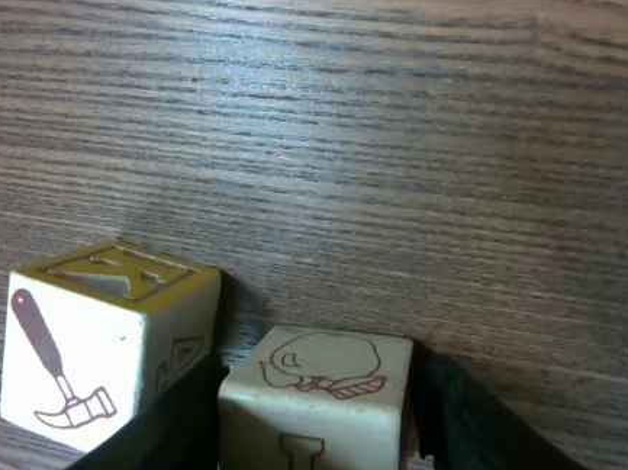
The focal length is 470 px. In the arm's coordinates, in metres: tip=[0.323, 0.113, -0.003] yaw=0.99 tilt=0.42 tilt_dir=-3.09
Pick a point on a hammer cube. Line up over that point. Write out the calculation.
Hammer cube: at (108, 356)
Going straight down, the gripper lands at: (328, 379)
Offset right in the image ≈ -0.033 m
Offset up in the image ≈ 0.009 m
Image right, in the arm's axes = (cos(yaw), sin(yaw)) = (cos(0.99), sin(0.99)) = (0.549, 0.836)
Image up, in the arm's axes = (-sin(yaw), cos(yaw)) = (-0.836, 0.549)
Move = offset right × image right + offset up × image up = -0.033 × (0.549, 0.836) + 0.009 × (-0.836, 0.549) = (-0.026, -0.023) m
New position = tip + move = (0.323, 0.113) + (-0.026, -0.023) = (0.297, 0.090) m
Distance to move = √((-0.026)² + (-0.023)²) = 0.035 m
Lined up already (within 0.02 m)? 0.035 ≥ 0.02, so no
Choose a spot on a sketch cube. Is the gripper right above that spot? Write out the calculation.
Sketch cube: at (316, 393)
Going straight down, the gripper lands at: (328, 379)
Offset right in the image ≈ 0.004 m
Offset up in the image ≈ 0.007 m (measured in the arm's xy plane; from this camera angle, the point appears below the landing spot)
Image right, in the arm's axes = (cos(yaw), sin(yaw)) = (cos(0.99), sin(0.99)) = (0.549, 0.836)
Image up, in the arm's axes = (-sin(yaw), cos(yaw)) = (-0.836, 0.549)
Move = offset right × image right + offset up × image up = 0.004 × (0.549, 0.836) + 0.007 × (-0.836, 0.549) = (-0.004, 0.007) m
New position = tip + move = (0.323, 0.113) + (-0.004, 0.007) = (0.319, 0.120) m
Distance to move = √((-0.004)² + 0.007²) = 0.008 m
Lined up (within 0.02 m)? 0.008 < 0.02, so yes
